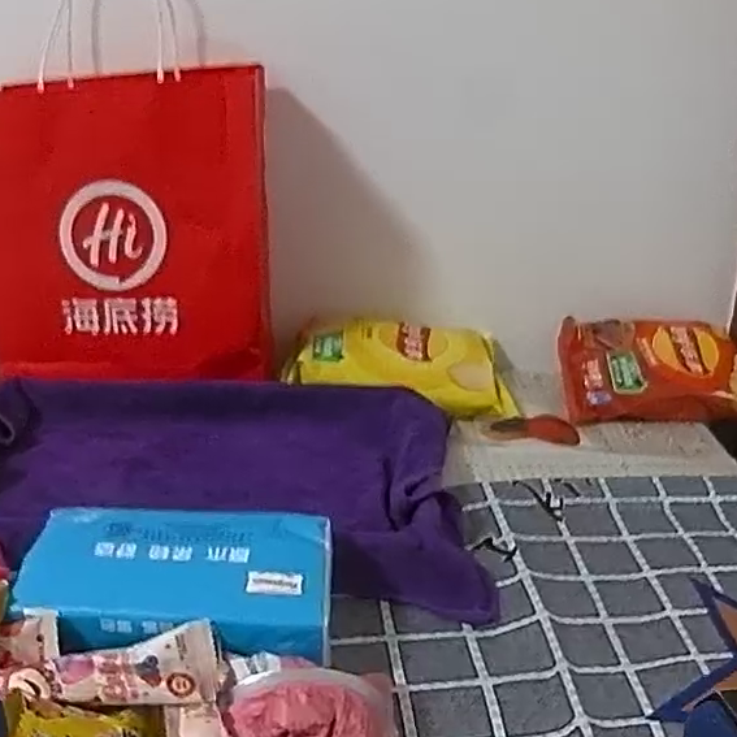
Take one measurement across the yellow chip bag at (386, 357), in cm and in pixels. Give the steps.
True size ~ 16.8 cm
Endpoints: (302, 340), (503, 382)
Size in the image = sqrt((503 - 302)**2 + (382 - 340)**2) = 205 px
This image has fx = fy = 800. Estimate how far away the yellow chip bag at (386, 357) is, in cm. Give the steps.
Distance = focal length * true size / size in the image = 800 * 16.8 / 205 = 65.6 cm
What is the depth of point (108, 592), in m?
0.362
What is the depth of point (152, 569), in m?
0.374
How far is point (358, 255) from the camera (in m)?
0.691
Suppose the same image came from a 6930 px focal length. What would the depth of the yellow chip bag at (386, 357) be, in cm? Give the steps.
Distance = focal length * true size / size in the image = 6930 * 16.8 / 205 = 567.9 cm
